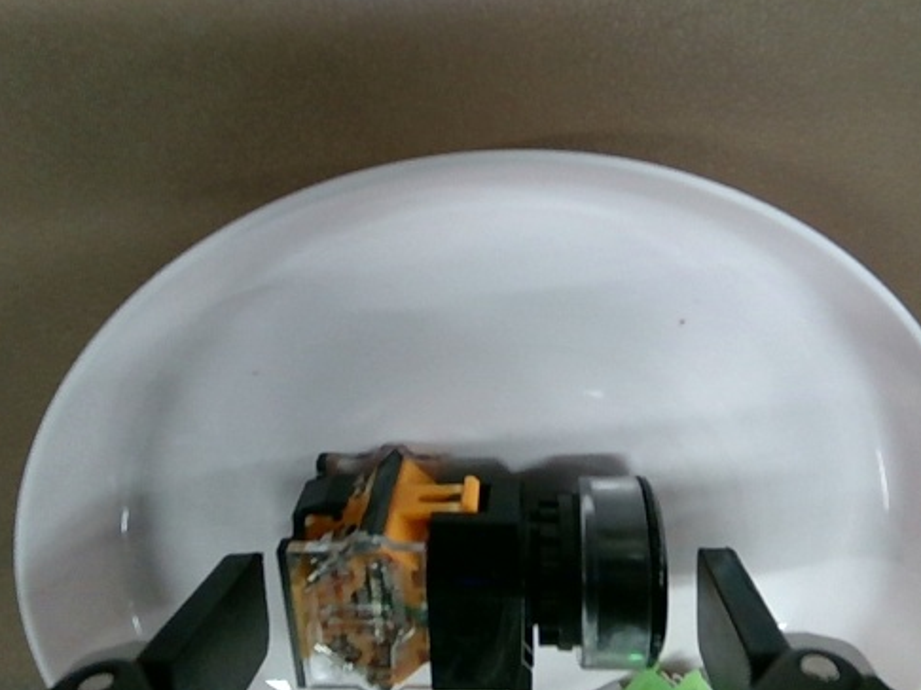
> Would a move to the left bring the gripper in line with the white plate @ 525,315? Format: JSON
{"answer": false}
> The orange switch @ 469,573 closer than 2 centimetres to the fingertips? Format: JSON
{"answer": false}
